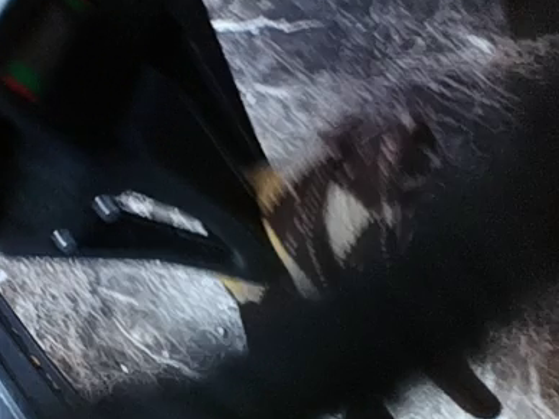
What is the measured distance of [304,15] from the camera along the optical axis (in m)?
0.213

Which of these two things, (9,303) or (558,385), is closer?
(558,385)

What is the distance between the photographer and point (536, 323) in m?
0.154

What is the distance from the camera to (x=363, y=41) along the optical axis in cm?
19.8

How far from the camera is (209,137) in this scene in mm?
103

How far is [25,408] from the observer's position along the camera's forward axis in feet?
0.963

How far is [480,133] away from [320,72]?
73 mm

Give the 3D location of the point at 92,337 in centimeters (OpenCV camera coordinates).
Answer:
(-10.6, 7.4, 26.2)

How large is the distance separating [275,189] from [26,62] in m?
0.075

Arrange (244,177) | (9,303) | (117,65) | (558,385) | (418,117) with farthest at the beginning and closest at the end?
1. (9,303)
2. (418,117)
3. (558,385)
4. (244,177)
5. (117,65)

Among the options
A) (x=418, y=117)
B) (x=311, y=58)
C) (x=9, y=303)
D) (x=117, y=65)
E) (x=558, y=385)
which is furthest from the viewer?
(x=9, y=303)

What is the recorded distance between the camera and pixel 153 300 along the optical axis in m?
0.241

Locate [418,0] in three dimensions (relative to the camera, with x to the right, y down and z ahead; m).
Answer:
(0.059, -0.086, 0.186)

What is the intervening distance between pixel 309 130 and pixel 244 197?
0.097 meters

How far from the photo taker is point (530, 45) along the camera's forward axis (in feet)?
0.534

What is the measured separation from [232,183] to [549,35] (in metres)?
0.136

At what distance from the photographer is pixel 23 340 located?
0.298 meters

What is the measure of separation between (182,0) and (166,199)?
0.046 m

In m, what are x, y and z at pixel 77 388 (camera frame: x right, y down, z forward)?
(-0.121, 0.108, 0.266)

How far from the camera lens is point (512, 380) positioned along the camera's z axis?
0.156 metres

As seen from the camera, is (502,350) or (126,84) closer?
(126,84)

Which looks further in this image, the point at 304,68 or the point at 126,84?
the point at 304,68

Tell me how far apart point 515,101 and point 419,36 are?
0.047 meters
